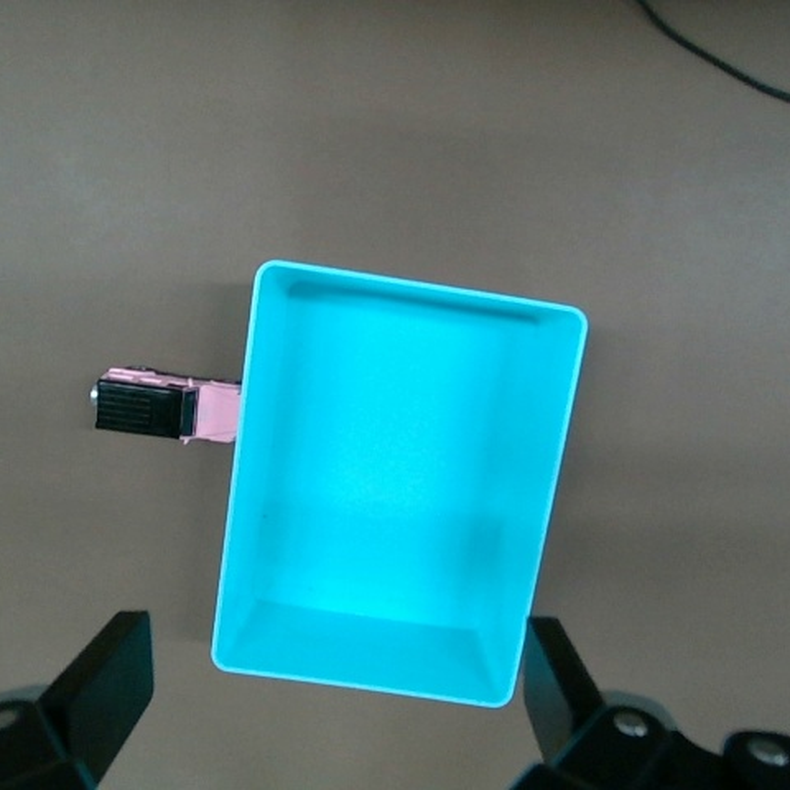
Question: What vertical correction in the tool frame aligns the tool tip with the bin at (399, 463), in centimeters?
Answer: down 4.7 centimeters

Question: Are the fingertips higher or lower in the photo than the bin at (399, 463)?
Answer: lower

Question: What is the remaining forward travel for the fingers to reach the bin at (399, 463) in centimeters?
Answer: 40.9 centimeters

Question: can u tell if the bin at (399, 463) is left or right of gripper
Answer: right

